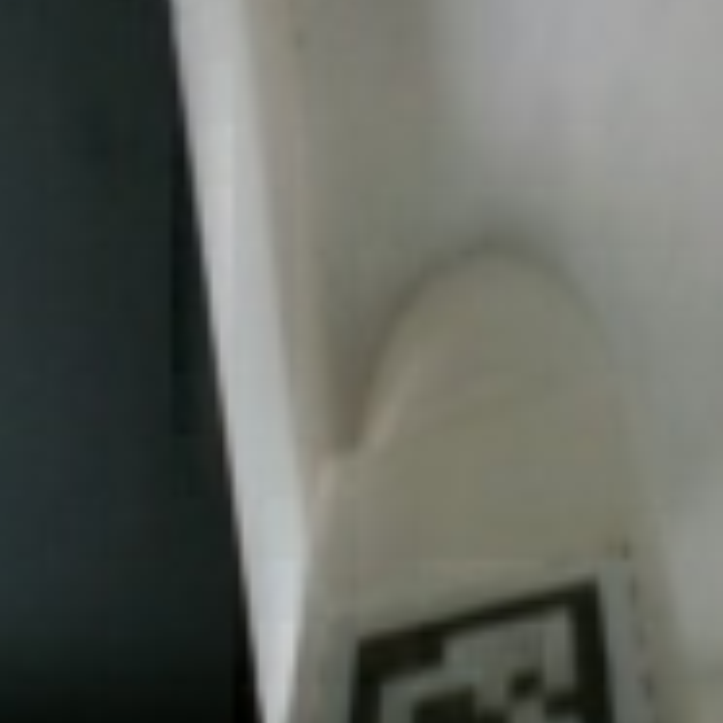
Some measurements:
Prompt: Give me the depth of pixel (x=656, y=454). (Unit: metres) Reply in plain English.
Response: Roughly 0.150 metres from the viewpoint.

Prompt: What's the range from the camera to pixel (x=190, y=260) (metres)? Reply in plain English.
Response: 0.151 metres from the camera.

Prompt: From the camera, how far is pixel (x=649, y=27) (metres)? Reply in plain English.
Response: Pixel (x=649, y=27) sits about 0.140 metres away.

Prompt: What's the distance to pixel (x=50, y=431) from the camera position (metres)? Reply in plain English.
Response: 0.157 metres.

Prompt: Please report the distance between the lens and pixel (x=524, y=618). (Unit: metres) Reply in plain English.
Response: Depth: 0.098 metres.

